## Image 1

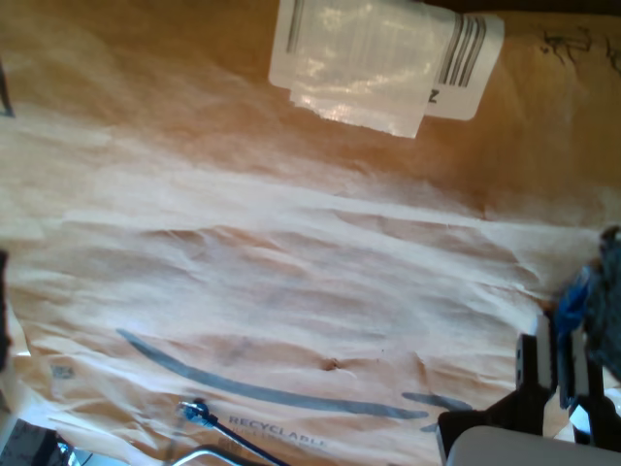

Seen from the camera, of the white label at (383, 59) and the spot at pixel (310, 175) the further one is the spot at pixel (310, 175).
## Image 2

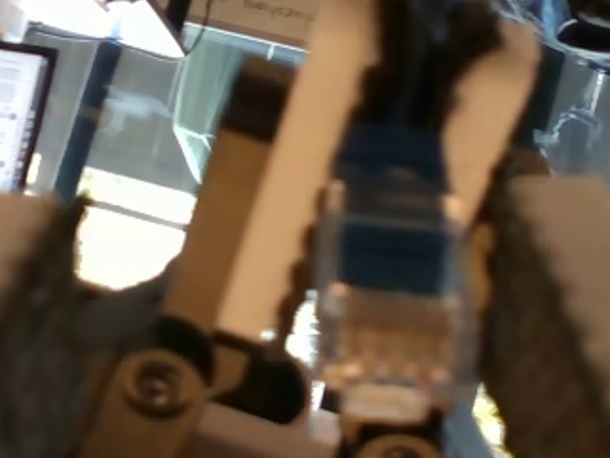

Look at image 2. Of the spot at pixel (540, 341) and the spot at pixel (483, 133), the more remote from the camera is the spot at pixel (483, 133).
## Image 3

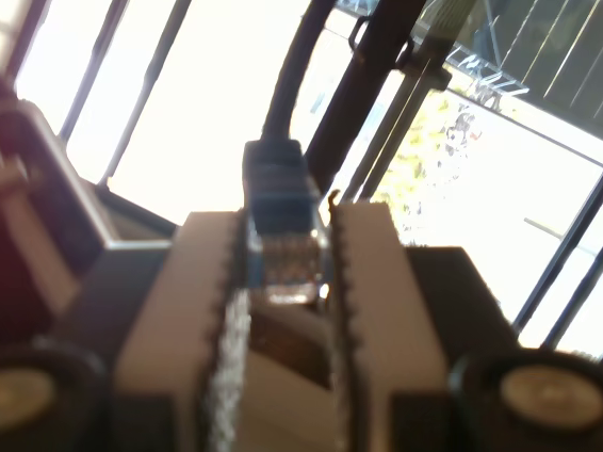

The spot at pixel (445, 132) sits 120.4 inches from the camera.
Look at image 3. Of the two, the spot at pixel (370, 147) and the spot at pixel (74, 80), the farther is the spot at pixel (74, 80).
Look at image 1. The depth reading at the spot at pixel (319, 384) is 17.8 inches.
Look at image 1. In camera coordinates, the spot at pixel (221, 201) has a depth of 10.8 inches.
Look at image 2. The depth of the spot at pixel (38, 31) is 91.8 inches.
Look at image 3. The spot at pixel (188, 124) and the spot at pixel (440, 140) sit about 49.1 inches from each other.
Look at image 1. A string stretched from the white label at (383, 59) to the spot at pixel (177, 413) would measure 16.8 inches.
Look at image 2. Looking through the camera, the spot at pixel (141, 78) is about 111.9 inches away.
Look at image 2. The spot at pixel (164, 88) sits 113.9 inches from the camera.
